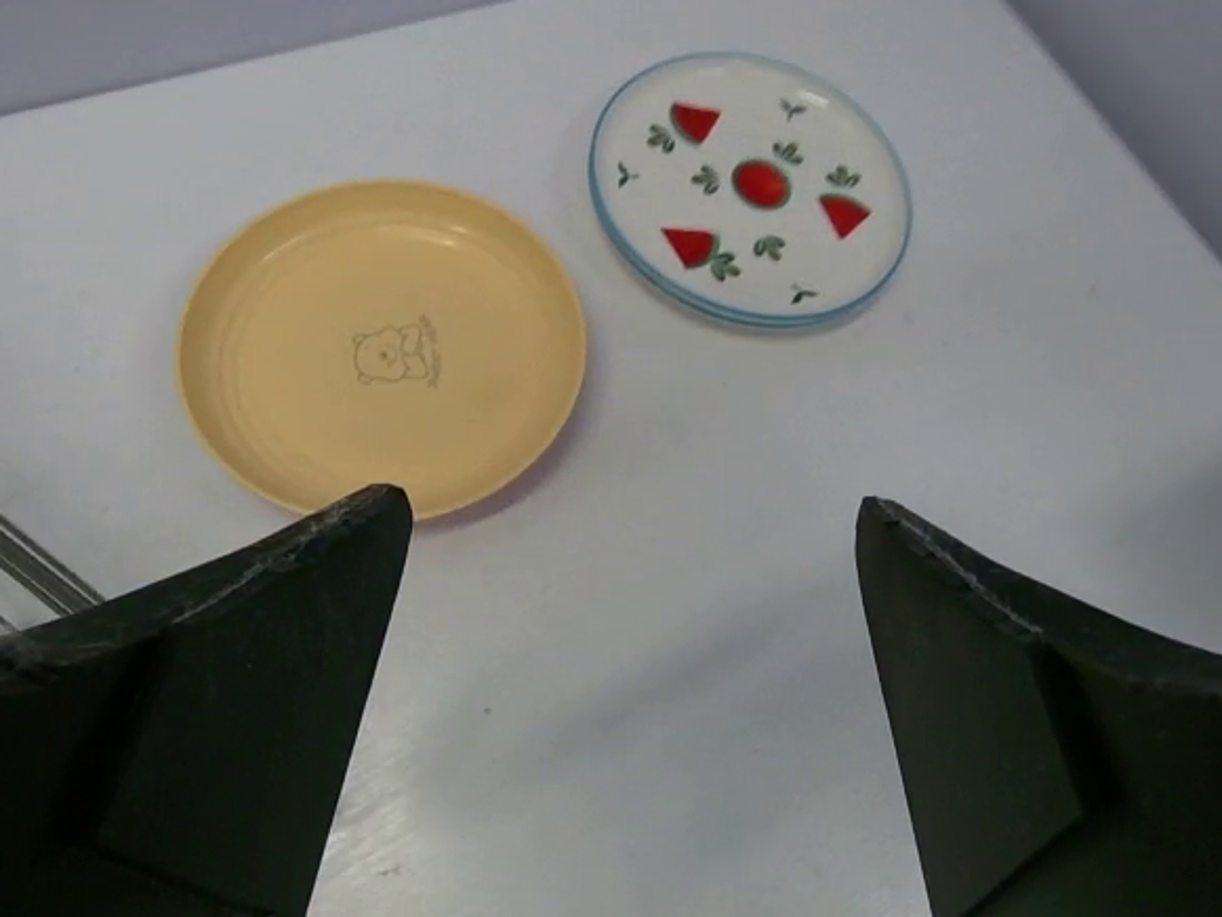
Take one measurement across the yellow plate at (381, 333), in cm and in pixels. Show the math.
Actual size ≈ 20.1 cm
Edges: (180, 336), (583, 358)
Size in pixels = √((583 - 180)² + (358 - 336)²) = 404 px
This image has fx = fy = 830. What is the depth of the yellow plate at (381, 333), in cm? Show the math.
Distance = focal length · actual size / size in pixels = 830 · 20.1 / 404 = 41.3 cm
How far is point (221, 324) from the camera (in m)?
0.421
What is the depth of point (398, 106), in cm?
51.3
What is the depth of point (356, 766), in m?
0.368
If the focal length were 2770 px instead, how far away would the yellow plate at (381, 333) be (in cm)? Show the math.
Distance = focal length · actual size / size in pixels = 2770 · 20.1 / 404 = 137.8 cm
